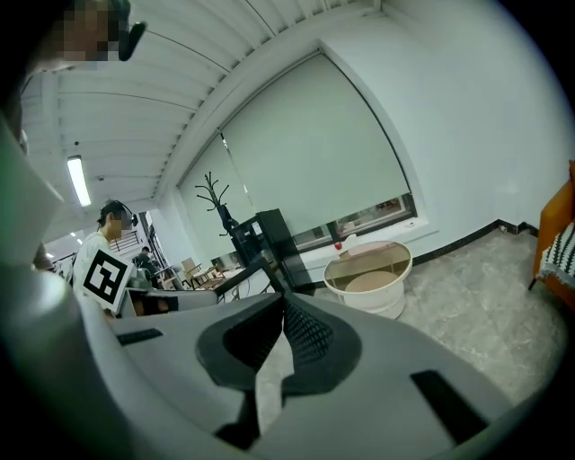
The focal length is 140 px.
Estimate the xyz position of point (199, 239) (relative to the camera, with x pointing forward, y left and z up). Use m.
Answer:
(2.542, 1.844, -0.262)

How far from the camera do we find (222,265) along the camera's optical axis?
9.159 ft

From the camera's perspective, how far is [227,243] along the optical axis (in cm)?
216.3

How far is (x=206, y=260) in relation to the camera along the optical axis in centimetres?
254.8

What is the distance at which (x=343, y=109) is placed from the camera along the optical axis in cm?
102.5

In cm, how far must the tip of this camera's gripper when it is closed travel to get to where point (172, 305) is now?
15.8

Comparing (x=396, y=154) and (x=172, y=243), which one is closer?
(x=396, y=154)

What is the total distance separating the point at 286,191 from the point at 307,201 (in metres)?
0.28

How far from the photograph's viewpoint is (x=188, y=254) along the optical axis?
258.2 cm

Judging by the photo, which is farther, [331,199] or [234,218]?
[234,218]

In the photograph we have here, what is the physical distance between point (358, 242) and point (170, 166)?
10.409 ft

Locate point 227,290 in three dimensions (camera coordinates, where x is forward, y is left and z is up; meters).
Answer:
(0.209, 0.102, -0.109)

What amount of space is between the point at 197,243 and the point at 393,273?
3.15m

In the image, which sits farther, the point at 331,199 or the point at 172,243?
the point at 172,243

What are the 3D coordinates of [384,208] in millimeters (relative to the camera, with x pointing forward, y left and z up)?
(1381, -1125, 210)

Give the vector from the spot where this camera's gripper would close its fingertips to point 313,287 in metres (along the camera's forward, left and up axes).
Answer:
(1.341, -0.298, -0.639)

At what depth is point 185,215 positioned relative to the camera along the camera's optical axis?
2447 millimetres

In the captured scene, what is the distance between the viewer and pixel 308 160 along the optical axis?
1317 millimetres

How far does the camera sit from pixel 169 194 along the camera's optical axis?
2340mm

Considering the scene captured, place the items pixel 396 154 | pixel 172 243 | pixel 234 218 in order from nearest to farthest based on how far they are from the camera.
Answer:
pixel 396 154, pixel 234 218, pixel 172 243

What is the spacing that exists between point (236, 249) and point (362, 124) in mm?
1703

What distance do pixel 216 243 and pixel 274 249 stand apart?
66.29 inches

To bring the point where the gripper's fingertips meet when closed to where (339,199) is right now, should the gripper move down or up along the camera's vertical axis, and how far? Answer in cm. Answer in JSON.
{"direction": "up", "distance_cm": 32.5}

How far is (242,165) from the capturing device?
1654 mm

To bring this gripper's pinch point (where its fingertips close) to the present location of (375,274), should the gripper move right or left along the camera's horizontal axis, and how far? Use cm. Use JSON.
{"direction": "right", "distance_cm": 74.9}

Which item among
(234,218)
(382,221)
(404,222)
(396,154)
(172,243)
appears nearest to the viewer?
(396,154)

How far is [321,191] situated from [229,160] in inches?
52.57
